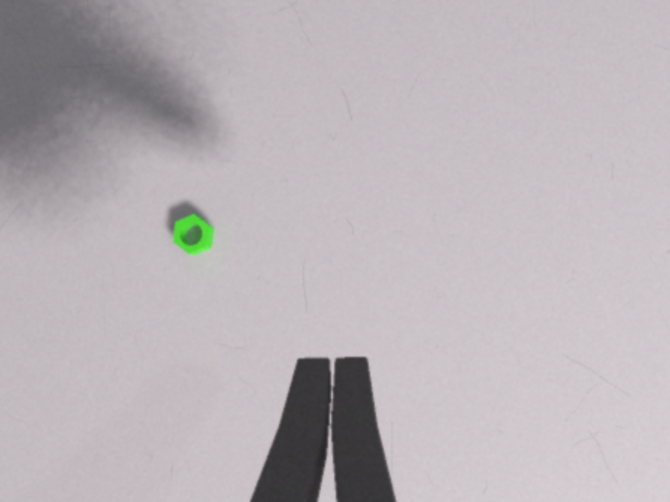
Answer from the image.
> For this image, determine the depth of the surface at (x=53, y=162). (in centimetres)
28.7 cm
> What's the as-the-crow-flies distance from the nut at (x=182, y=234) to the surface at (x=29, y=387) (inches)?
3.2 in
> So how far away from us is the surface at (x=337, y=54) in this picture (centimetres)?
27.8 cm
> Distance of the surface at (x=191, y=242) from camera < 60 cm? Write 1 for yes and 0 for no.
1
